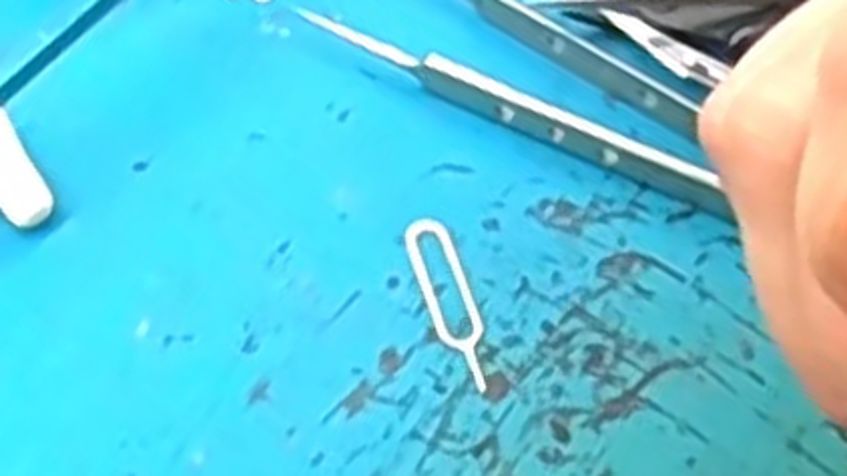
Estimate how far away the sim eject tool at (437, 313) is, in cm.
24.4
